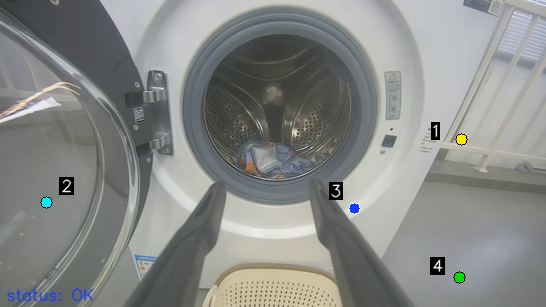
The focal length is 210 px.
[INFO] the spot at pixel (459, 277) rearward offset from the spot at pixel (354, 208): 0.213 m.
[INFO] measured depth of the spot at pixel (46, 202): 0.181 m.
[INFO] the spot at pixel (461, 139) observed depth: 1.292 m.
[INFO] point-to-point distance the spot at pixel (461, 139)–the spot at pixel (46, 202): 1.805 m.
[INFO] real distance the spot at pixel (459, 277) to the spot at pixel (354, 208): 0.567 m.
